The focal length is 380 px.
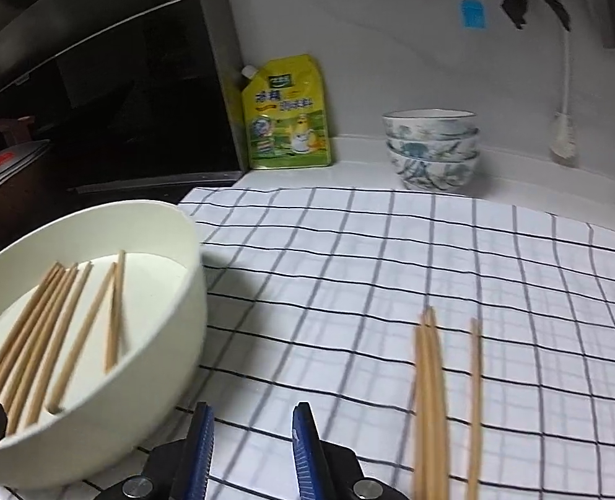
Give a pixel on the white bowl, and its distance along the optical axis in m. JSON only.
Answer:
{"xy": [151, 403], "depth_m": 0.191}

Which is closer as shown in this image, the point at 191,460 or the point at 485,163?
the point at 191,460

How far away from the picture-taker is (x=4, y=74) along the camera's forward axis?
1.863 ft

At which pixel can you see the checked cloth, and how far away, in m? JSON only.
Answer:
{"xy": [560, 291], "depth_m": 0.299}

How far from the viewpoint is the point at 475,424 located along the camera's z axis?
199 millimetres

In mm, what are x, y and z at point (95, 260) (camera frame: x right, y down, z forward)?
(-226, 4, 366)

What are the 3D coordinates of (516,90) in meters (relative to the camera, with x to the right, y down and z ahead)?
(0.295, -0.237, 0.445)

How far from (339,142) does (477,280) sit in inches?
13.08

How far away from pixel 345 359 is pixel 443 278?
12.7cm

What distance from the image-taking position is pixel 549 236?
0.353 metres

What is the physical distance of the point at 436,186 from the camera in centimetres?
43.3

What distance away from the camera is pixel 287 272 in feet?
1.149

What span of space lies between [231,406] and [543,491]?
208 mm

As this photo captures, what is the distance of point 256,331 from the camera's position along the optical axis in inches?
11.34

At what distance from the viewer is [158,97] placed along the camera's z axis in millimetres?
535

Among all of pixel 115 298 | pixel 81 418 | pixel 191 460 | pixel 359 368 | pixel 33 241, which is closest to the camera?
pixel 191 460

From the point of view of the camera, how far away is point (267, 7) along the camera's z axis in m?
0.490

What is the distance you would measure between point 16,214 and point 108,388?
329mm

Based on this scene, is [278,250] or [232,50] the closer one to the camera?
[278,250]
